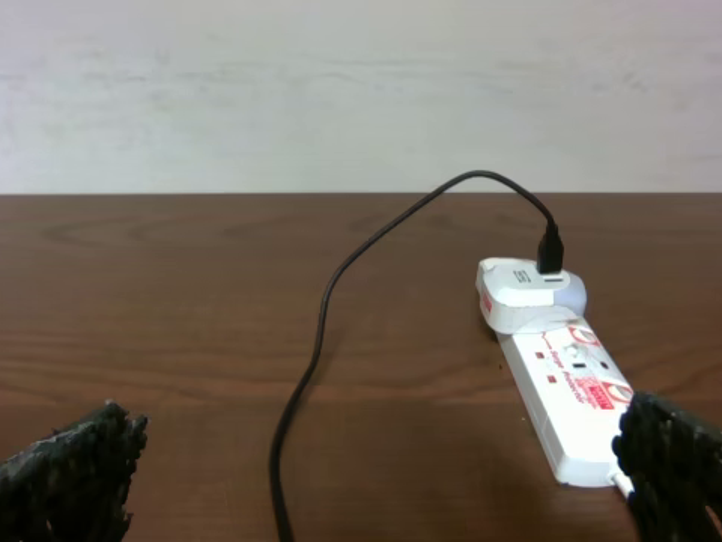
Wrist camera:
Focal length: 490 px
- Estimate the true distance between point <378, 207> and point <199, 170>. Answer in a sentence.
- distance from point <378, 207> to point <199, 170> is roughly 22.5 centimeters
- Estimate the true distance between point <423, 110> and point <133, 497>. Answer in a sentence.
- distance from point <423, 110> to point <133, 497> is roughly 47.8 centimeters
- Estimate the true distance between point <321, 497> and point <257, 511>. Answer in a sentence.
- distance from point <321, 497> to point <257, 511> is roughly 3.4 centimeters
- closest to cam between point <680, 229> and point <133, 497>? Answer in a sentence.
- Comparing point <680, 229> and point <133, 497>, the smaller distance from the camera belongs to point <133, 497>.
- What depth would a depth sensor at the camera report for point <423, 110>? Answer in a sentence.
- The distance from the camera to point <423, 110> is 57.0 centimeters.
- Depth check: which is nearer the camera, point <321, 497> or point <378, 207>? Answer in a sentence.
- Between point <321, 497> and point <378, 207>, the one that comes first in depth is point <321, 497>.
